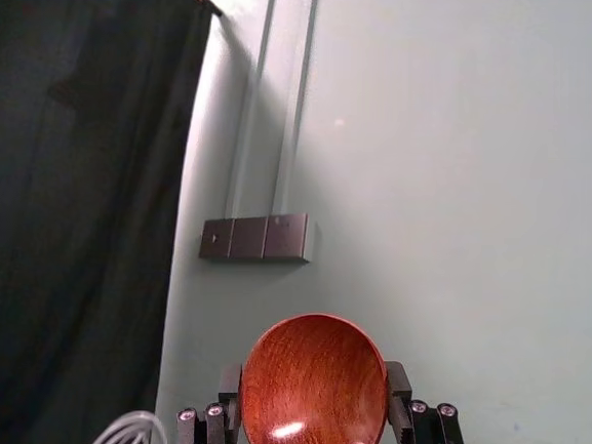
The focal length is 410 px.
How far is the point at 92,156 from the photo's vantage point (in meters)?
0.907

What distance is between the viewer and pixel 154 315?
0.941m

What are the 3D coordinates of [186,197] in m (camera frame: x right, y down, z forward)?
(-0.287, -0.064, 1.048)

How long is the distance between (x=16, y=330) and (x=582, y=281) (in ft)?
3.208

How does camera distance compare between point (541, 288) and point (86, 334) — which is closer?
point (541, 288)

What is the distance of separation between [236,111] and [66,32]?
1.380 ft

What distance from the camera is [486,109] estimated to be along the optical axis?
0.718 m

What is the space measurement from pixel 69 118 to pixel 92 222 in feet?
0.778

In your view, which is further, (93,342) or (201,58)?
(201,58)

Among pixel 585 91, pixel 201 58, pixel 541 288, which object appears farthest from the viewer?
pixel 201 58

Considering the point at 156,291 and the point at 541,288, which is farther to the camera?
the point at 156,291

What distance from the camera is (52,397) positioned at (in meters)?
0.791

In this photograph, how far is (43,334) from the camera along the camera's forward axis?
2.603 ft

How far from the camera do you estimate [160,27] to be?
1.104 m

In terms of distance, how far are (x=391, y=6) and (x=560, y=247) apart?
1.986 ft

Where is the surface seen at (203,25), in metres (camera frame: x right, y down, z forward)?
(-0.274, -0.585, 1.195)

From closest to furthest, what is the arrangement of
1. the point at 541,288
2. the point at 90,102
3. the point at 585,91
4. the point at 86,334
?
1. the point at 541,288
2. the point at 585,91
3. the point at 86,334
4. the point at 90,102

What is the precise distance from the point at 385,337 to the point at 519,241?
0.865ft

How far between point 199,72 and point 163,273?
58.4 cm

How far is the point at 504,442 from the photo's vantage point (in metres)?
0.570

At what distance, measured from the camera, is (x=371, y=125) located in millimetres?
824

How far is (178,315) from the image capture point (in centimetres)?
93.6

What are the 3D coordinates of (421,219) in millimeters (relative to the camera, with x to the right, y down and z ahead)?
(221, -3, 720)
